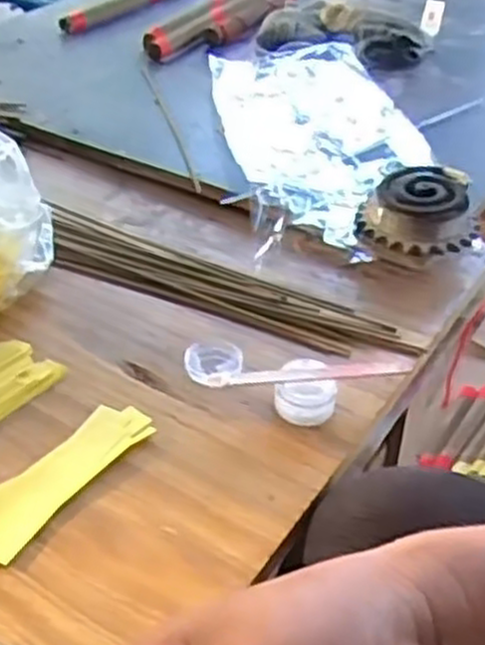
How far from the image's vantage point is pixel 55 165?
0.749 meters

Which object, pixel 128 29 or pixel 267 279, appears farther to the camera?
pixel 128 29

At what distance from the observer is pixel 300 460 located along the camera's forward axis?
0.470m

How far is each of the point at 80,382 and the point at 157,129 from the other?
0.354 meters

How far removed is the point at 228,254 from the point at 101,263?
0.100 m

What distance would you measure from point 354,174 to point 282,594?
484mm

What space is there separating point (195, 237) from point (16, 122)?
26.3 centimetres

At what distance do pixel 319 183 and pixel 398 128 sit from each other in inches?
5.29

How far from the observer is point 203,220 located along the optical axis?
2.225 ft

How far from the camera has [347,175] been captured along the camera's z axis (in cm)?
67.0

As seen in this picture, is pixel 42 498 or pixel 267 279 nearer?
pixel 42 498

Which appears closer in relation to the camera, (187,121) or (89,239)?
(89,239)

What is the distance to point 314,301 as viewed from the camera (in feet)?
1.915

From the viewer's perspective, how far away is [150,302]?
0.582 meters

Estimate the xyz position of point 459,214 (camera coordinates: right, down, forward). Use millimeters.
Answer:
(156, -79, 603)

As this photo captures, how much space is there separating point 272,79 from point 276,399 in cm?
42.6

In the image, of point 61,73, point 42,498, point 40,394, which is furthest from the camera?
point 61,73

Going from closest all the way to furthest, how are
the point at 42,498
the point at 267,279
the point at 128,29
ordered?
1. the point at 42,498
2. the point at 267,279
3. the point at 128,29

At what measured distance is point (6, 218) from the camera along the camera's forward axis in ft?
1.765

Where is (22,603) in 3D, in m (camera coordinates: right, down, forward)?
(-0.109, 0.139, 0.387)

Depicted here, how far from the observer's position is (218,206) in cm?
67.7

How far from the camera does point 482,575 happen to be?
0.255 m

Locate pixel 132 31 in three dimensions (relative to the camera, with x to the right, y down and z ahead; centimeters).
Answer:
(-13.4, -35.6, 96.4)
